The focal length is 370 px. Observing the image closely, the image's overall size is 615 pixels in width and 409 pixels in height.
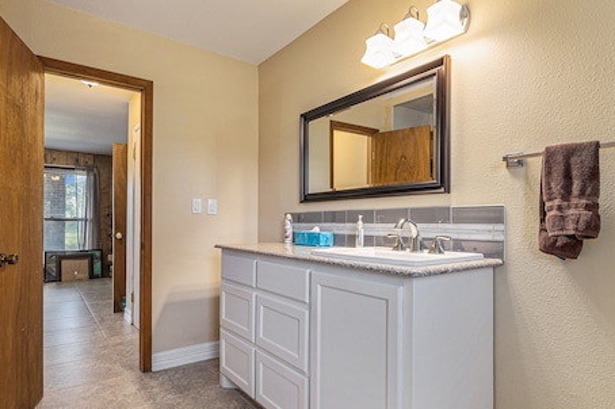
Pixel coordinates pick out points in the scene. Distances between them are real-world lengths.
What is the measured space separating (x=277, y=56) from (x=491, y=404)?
8.36 ft

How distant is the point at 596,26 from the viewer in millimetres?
1231

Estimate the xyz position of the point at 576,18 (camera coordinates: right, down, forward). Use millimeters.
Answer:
(927, -643, 1276)

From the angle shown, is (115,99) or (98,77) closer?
(98,77)

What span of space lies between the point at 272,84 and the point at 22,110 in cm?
162

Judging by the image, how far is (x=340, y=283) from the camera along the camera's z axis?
4.72 ft

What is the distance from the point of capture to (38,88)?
7.07ft

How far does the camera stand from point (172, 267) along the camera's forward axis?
270 centimetres

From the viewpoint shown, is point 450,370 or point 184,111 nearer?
point 450,370

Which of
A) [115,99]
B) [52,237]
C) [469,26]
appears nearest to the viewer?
[469,26]

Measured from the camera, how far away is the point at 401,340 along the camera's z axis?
3.95 ft

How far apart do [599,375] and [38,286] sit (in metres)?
2.67

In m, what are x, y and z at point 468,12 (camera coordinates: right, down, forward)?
(0.69, -0.82, 1.58)

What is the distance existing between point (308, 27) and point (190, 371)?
8.15 feet

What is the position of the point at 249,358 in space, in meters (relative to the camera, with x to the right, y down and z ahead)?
(-0.30, 0.81, 1.99)

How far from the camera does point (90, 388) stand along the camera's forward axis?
2341 mm

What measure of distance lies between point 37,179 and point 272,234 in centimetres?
153

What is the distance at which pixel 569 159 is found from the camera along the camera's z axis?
4.01 ft

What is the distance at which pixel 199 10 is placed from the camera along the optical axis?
2.31 meters

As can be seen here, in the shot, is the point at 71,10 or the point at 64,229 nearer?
the point at 71,10

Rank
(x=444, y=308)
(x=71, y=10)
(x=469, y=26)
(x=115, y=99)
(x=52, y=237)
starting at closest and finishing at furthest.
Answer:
(x=444, y=308), (x=469, y=26), (x=71, y=10), (x=115, y=99), (x=52, y=237)

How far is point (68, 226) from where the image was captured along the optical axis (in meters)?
6.75

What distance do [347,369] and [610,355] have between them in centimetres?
85
